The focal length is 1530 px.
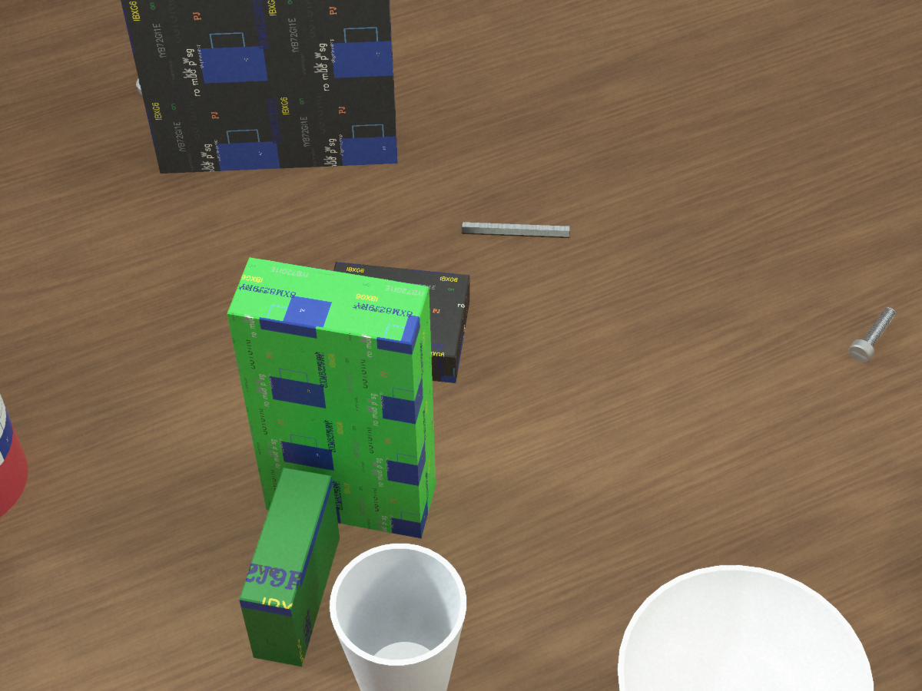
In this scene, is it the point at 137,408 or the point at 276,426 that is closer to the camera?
the point at 276,426

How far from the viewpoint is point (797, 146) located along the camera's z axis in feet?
3.633

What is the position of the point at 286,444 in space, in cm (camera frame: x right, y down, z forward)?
(-9.8, 5.6, 85.8)

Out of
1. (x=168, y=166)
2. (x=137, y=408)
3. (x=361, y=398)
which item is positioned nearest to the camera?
(x=361, y=398)

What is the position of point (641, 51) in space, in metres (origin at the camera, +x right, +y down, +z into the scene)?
(0.137, -0.224, 1.170)

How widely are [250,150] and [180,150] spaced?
0.049 metres

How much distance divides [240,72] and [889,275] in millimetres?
455

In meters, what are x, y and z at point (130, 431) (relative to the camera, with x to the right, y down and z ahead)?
(-0.206, 0.053, 0.958)

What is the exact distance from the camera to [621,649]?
0.821 metres

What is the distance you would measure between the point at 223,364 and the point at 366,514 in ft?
0.519

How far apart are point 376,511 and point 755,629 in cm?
22.6

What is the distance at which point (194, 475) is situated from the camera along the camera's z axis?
937mm

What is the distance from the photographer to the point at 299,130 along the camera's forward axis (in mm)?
1067

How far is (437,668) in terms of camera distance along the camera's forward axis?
785 mm

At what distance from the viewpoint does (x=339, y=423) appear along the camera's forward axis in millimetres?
830

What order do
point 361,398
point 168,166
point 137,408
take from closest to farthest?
point 361,398 < point 137,408 < point 168,166

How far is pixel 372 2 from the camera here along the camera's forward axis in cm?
98.2

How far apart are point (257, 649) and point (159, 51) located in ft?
1.316

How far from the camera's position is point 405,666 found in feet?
2.503

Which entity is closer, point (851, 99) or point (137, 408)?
point (137, 408)

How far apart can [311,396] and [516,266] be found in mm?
265

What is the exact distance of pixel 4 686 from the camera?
0.853m
